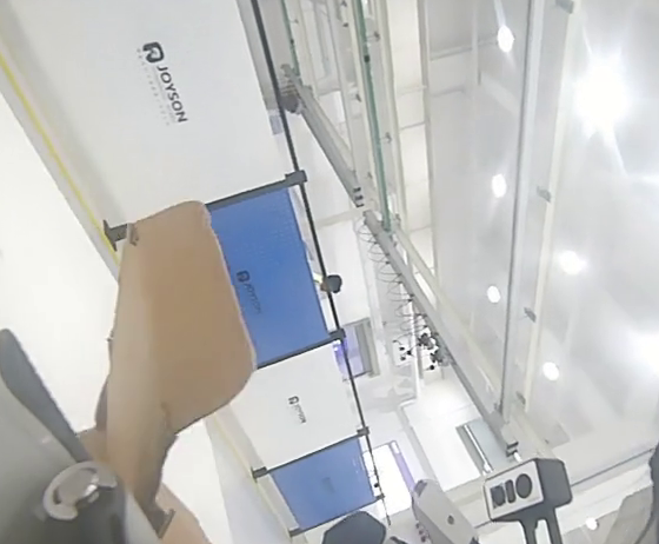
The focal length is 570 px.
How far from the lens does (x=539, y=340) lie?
20.809 feet

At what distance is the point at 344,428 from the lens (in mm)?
4846

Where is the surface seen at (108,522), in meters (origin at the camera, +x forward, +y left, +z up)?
(0.077, 0.030, -0.034)

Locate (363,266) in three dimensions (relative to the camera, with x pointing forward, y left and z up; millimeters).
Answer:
(7125, -426, 63)

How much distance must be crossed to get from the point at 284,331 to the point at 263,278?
496 mm

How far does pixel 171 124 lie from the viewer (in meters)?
3.068

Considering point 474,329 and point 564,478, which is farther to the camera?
point 474,329

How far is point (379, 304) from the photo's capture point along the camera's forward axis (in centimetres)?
723.0

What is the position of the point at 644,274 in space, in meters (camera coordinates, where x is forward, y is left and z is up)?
(5.185, -3.052, -0.006)

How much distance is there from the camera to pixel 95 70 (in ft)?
9.450

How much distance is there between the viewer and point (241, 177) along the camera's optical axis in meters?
3.302

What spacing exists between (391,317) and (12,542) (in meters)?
7.227

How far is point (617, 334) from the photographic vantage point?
5707mm

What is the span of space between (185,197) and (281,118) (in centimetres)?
69.6

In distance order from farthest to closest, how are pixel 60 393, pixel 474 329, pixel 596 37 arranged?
pixel 474 329 → pixel 596 37 → pixel 60 393

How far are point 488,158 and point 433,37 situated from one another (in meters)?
1.273

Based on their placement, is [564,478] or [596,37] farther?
[596,37]

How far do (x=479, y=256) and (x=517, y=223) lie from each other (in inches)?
41.20

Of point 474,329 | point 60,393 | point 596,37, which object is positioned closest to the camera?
point 60,393

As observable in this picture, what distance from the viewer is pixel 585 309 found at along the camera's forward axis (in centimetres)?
577.3

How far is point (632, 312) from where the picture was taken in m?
5.493

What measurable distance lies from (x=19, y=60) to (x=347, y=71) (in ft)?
14.190

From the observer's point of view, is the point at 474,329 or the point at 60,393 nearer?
the point at 60,393
